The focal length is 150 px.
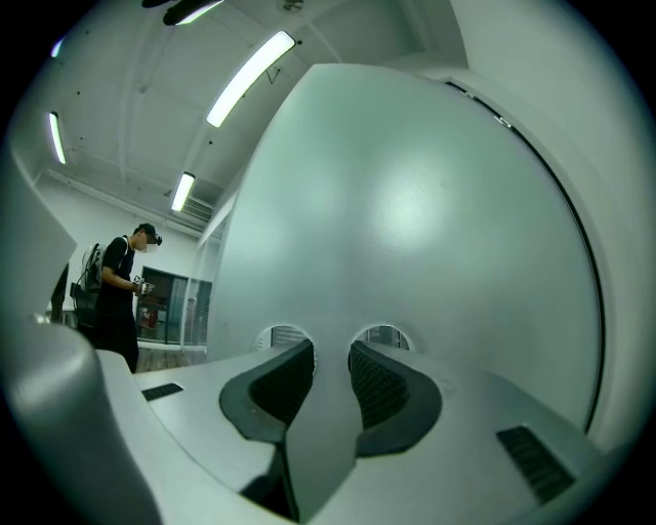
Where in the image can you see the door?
(410,206)

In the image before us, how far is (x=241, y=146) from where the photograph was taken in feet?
6.88

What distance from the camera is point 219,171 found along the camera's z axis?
2511mm

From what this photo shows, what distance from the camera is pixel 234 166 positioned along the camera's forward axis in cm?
247.0

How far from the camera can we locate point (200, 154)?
202.8 cm

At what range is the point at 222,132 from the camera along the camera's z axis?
70.19 inches

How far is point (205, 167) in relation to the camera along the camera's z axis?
7.660ft
